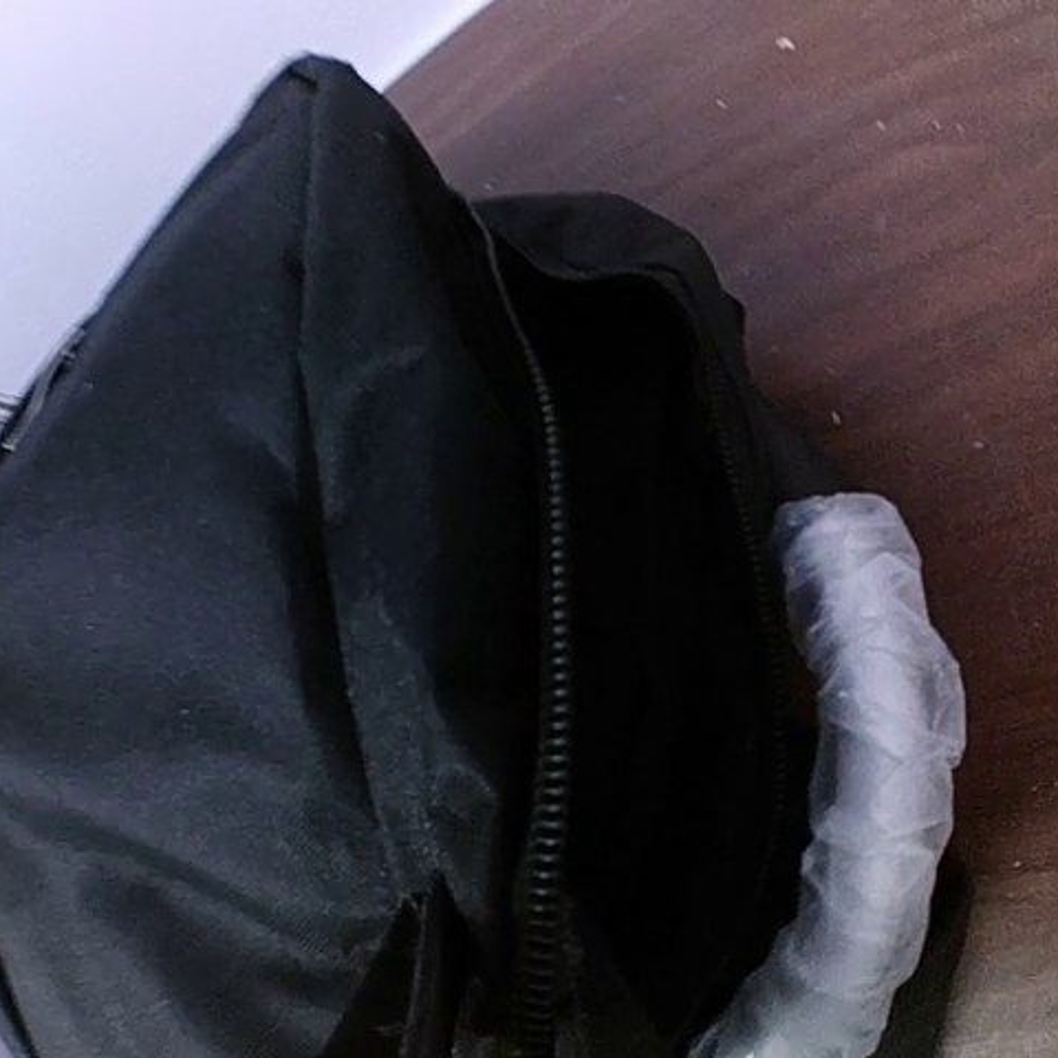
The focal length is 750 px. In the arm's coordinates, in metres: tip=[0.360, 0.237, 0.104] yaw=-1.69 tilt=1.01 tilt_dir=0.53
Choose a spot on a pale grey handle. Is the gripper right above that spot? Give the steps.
Pale grey handle: pixel (869, 730)
Where the gripper would land: (777, 843)
Gap right in the image: about 0.043 m
Gap up in the image: about 0.024 m
Image right, in the arm's axes = (cos(yaw), sin(yaw)) = (cos(-1.69), sin(-1.69)) = (-0.119, -0.993)
Image up, in the arm's axes = (-sin(yaw), cos(yaw)) = (0.993, -0.119)
Move = gap right * image right + gap up * image up = 0.043 * (-0.119, -0.993) + 0.024 * (0.993, -0.119) = (0.019, -0.046) m
Target = tip + move = (0.360, 0.237) + (0.019, -0.046) = (0.379, 0.191) m
Distance to move = sqrt(0.019^2 + (-0.046)^2) = 0.050 m
Lined up (within 0.02 m)? 0.050 >= 0.02, so no
